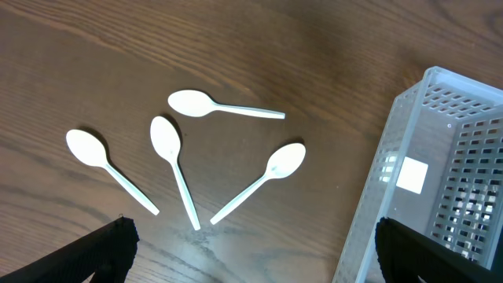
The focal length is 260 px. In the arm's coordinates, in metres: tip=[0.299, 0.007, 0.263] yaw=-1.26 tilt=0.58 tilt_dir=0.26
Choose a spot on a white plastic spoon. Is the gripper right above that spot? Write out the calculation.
White plastic spoon: at (191, 102)
Spot straight below the gripper: (246, 187)
Offset right in the image ~ -0.081 m
Offset up in the image ~ 0.121 m
Image right, in the arm's axes = (cos(yaw), sin(yaw)) = (cos(-1.26), sin(-1.26)) = (0.306, -0.952)
Image up, in the arm's axes = (-sin(yaw), cos(yaw)) = (0.952, 0.306)
Move = offset right * image right + offset up * image up = -0.081 * (0.306, -0.952) + 0.121 * (0.952, 0.306) = (0.090, 0.114) m
Target = tip + move = (0.299, 0.007) + (0.090, 0.114) = (0.389, 0.121) m
Distance to move = sqrt(0.090**2 + 0.114**2) = 0.145 m
Lined up (within 0.02 m)? 0.145 >= 0.02, so no
